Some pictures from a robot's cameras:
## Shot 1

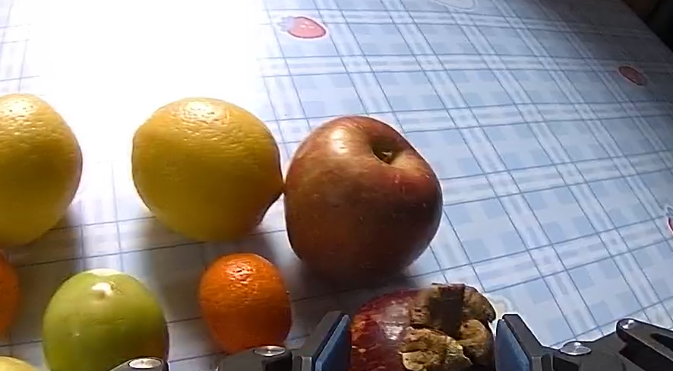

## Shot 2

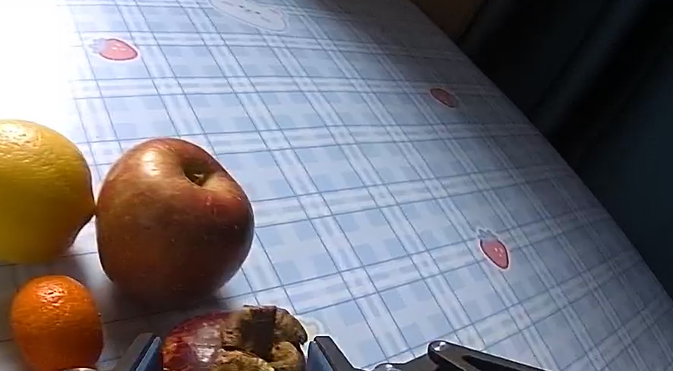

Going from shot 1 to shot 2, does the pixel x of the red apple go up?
no
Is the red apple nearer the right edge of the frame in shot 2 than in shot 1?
no
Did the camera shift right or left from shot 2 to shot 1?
left
